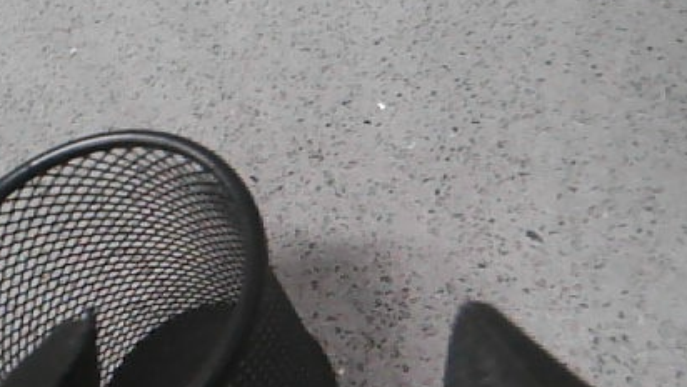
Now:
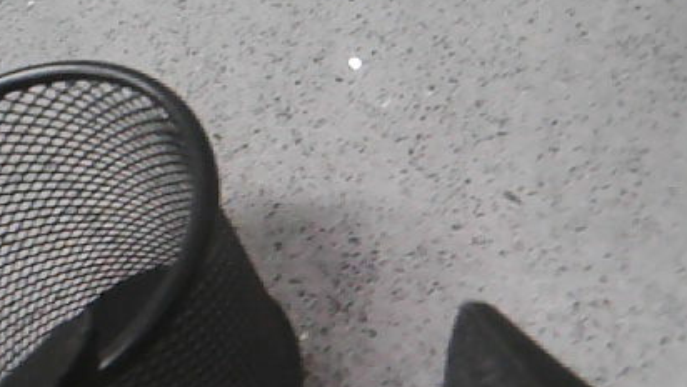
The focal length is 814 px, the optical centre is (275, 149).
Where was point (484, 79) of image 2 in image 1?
[505, 120]
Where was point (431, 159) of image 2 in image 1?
[456, 199]
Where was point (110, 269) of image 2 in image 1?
[159, 309]
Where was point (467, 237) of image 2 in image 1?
[492, 275]
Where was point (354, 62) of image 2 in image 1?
[381, 105]
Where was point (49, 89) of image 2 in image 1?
[108, 155]
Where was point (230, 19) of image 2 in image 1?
[262, 63]
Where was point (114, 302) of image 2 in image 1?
[163, 340]
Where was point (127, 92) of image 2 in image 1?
[179, 158]
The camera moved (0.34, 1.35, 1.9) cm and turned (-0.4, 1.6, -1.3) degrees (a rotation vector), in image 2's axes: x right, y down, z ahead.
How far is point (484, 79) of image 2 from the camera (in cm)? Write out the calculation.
In image 1: (505, 120)
Lens distortion: small
Corrected for the turn = (505, 120) rotated by (0.4, -1.6, 1.3) degrees = (481, 119)
Disparity in y = 119 - 79 = 40 px
Pixels from centre = 119 - 149 = -30 px
Depth = (focal length · move down - pixels from centre · move ahead) / disparity = (814 · 1.35 - (-30) · 1.9) / 40 = (1098.9 - (-57)) / 40 = 1155.9 / 40 = 28.9 cm
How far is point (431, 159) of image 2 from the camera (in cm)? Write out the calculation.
In image 1: (456, 199)
Lens distortion: small
Corrected for the turn = (456, 199) rotated by (0.4, -1.6, 1.3) degrees = (431, 197)
Disparity in y = 197 - 159 = 38 px
Pixels from centre = 197 - 149 = 48 px
Depth = (focal length · move down - pixels from centre · move ahead) / disparity = (814 · 1.35 - 48 · 1.9) / 38 = (1098.9 - 91.2) / 38 = 1007.7 / 38 = 26.5 cm
